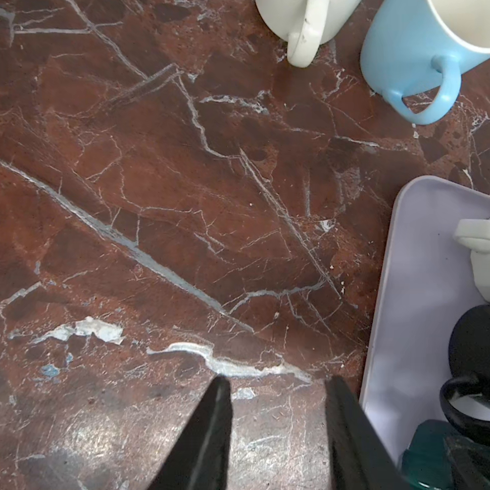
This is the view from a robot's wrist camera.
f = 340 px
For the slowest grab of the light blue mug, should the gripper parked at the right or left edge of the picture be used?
Left.
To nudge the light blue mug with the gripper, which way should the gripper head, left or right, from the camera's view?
Right.
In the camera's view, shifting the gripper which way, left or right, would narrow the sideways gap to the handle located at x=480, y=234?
Right.
